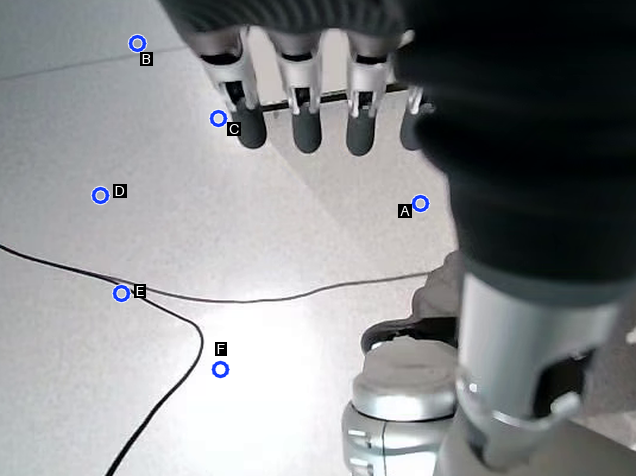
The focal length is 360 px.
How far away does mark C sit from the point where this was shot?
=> about 709 millimeters
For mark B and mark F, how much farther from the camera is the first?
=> about 198 millimeters
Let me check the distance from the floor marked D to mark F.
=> about 393 millimeters
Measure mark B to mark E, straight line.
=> about 497 millimeters
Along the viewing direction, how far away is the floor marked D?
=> about 701 millimeters
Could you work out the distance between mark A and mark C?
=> about 401 millimeters
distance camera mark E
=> about 641 millimeters
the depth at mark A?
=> about 609 millimeters
